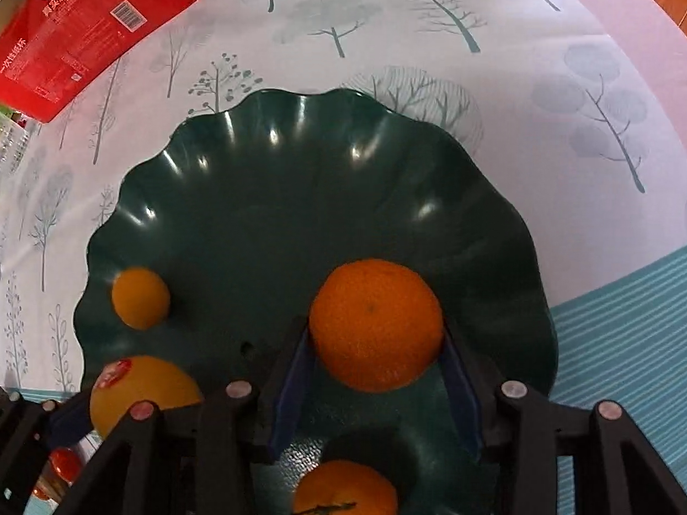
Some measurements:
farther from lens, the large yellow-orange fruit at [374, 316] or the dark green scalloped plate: The dark green scalloped plate.
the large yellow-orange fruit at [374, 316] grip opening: 4.3 cm.
